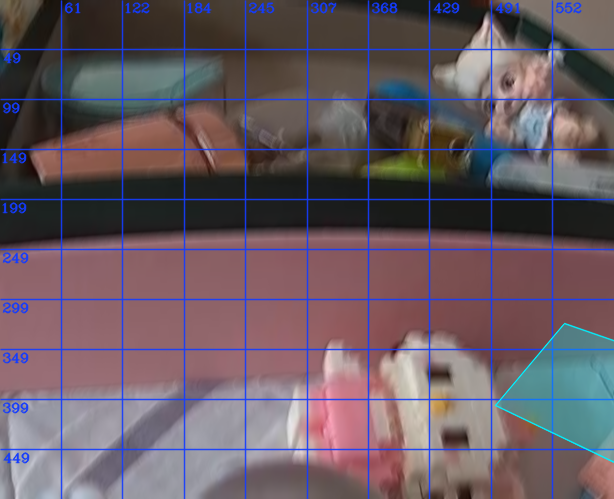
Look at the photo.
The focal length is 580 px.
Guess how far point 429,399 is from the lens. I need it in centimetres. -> 11.7 cm
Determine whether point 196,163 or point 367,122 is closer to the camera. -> Point 196,163
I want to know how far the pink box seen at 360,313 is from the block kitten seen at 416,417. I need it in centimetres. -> 2.9 cm
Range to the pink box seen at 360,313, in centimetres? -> 13.5 cm
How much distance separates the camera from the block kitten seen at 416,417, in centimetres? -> 11.5 cm
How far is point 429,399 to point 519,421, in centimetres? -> 2.6 cm
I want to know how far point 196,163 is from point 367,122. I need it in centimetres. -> 11.2 cm
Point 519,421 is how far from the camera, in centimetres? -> 12.5 cm
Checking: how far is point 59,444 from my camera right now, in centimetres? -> 11.6 cm
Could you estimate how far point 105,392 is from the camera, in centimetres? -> 13.1 cm
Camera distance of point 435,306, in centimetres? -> 13.9 cm
